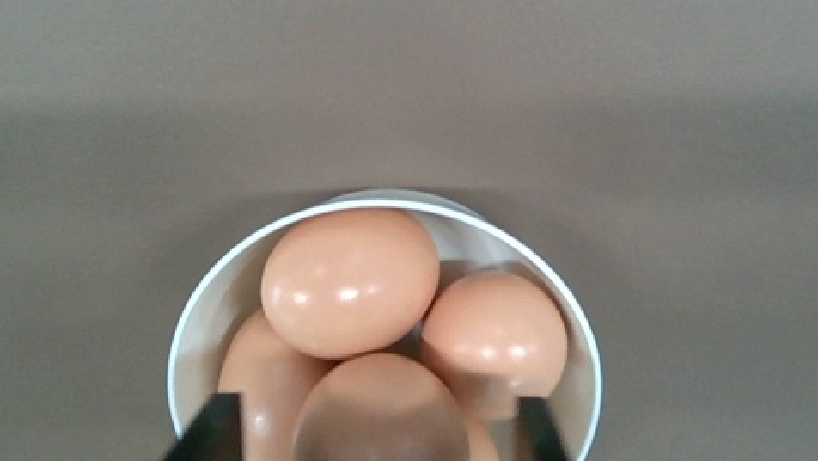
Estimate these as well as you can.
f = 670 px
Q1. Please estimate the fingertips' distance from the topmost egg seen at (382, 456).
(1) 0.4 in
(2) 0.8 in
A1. (1)

